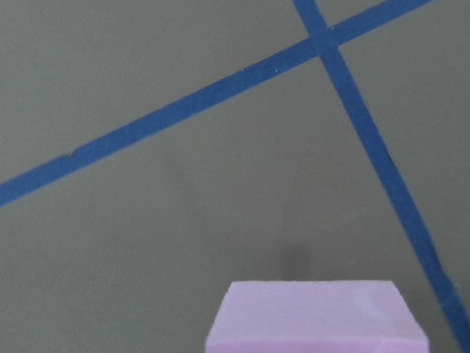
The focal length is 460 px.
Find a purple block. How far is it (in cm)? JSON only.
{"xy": [355, 321], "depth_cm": 15.0}
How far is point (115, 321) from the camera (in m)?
0.225
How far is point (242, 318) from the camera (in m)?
0.152
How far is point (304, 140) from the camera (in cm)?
22.7
